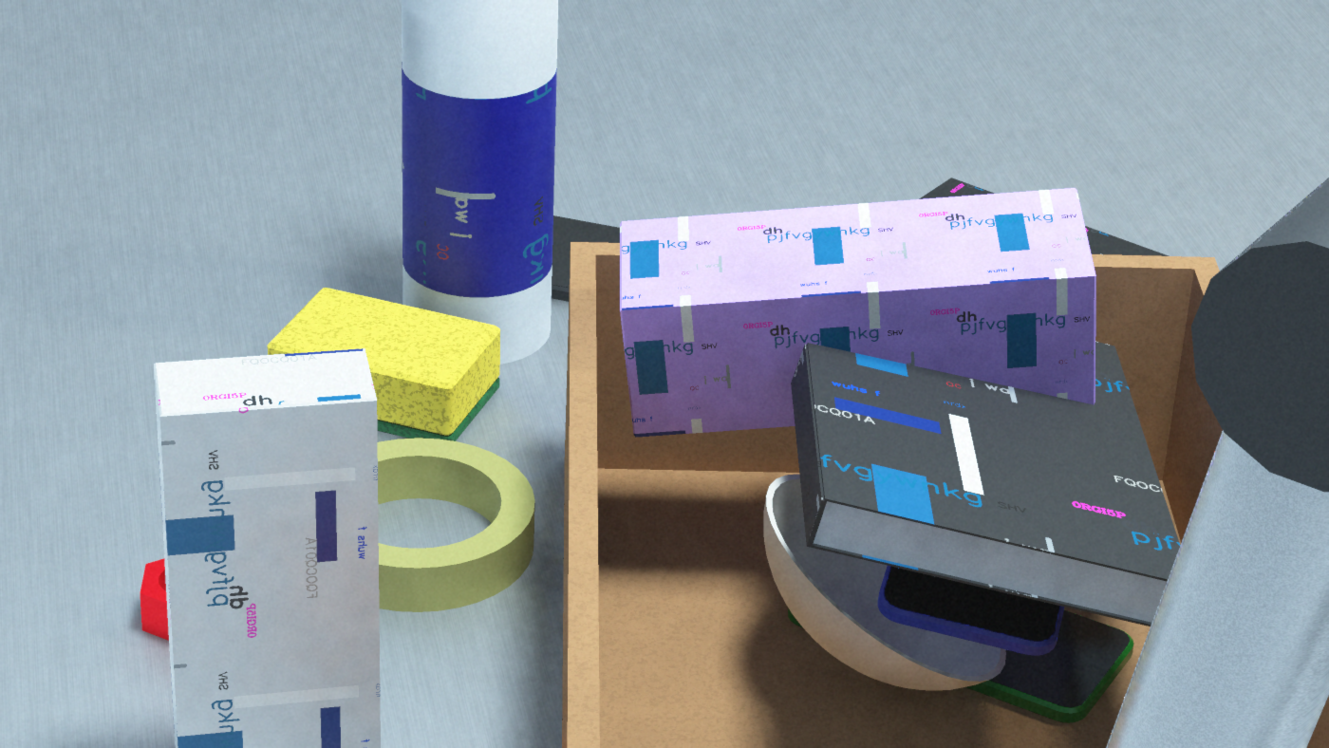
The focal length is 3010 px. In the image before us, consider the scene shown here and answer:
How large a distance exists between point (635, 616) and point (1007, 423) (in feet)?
0.63

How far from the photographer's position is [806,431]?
1.23 m

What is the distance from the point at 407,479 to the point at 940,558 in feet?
1.08

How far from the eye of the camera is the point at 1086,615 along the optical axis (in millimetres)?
1353

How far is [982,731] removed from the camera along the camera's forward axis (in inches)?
50.32

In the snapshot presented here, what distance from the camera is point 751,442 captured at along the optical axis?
1.44 metres

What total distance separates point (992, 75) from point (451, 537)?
598 mm

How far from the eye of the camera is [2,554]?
1365 mm

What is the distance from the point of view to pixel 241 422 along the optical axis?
1133mm

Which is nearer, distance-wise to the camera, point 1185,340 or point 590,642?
point 590,642

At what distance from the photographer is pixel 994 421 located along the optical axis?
1.27 m

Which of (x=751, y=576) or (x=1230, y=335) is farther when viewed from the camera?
(x=751, y=576)

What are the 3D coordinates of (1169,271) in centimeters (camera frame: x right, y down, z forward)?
(23.3, -4.8, 139.1)

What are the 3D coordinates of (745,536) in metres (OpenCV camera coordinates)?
(0.038, 0.076, 1.396)

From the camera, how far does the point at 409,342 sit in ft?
4.83

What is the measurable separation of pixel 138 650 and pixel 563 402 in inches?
11.06

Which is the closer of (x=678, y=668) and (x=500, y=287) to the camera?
(x=678, y=668)

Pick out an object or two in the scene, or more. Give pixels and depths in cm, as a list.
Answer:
- box (855, 294): 127.4 cm
- sponge (405, 359): 145.7 cm
